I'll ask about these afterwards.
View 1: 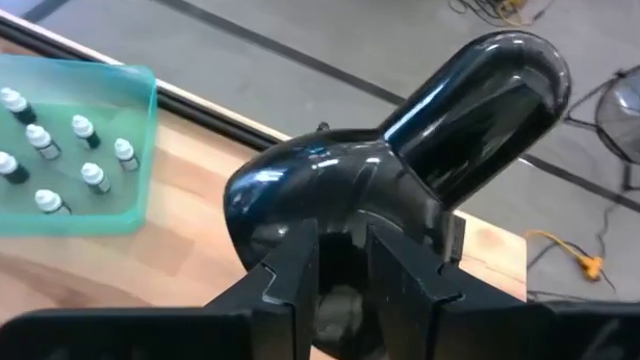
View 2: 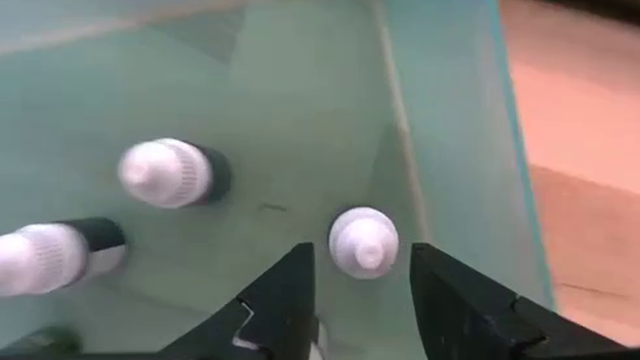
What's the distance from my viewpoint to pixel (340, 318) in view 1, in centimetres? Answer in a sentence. Judging by eye, pixel (340, 318) in view 1 is 16.2 centimeters from the camera.
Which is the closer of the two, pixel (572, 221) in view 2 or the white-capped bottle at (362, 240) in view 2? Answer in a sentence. Between pixel (572, 221) in view 2 and the white-capped bottle at (362, 240) in view 2, the lens is nearest to the white-capped bottle at (362, 240) in view 2.
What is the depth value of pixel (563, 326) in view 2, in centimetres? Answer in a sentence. The distance from the camera to pixel (563, 326) in view 2 is 6.5 centimeters.
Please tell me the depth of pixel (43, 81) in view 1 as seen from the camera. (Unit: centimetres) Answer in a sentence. Pixel (43, 81) in view 1 appears at a camera distance of 38.3 centimeters.
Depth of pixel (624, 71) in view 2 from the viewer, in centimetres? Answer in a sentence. Looking through the camera, pixel (624, 71) in view 2 is about 14.0 centimeters away.
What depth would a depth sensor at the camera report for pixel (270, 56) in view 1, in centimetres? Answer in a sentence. Judging by eye, pixel (270, 56) in view 1 is 171.5 centimeters from the camera.
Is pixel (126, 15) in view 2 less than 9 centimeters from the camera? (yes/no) no
